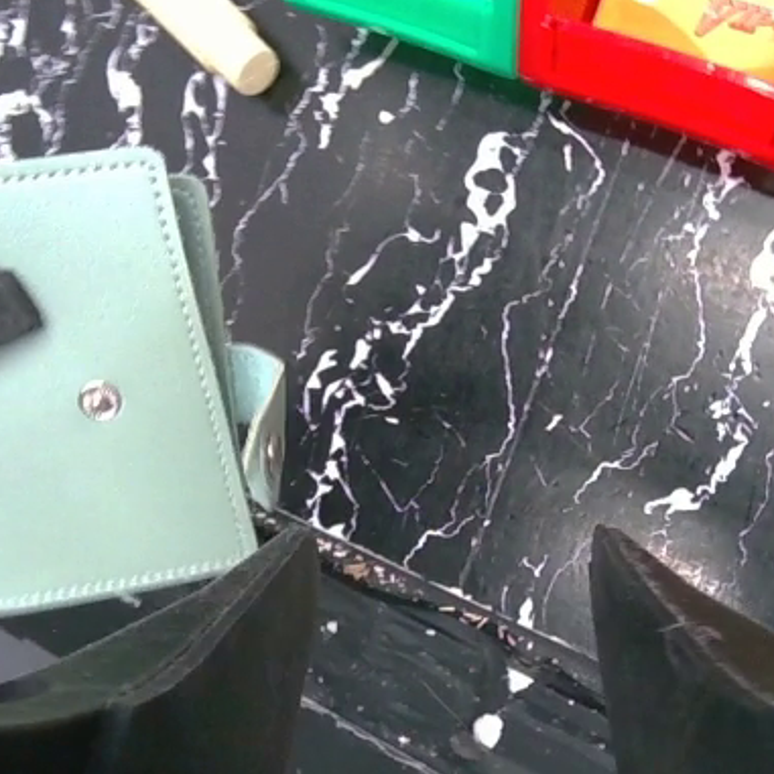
**my fingertips and the card holder located at <74, 466>, less than 5cm apart?**
No

**Report the depth value at the orange credit card located at <754, 11>.**
About 30.4cm from the camera.

**Before grasping the orange credit card located at <754, 11>, should you move the gripper right?**
Yes

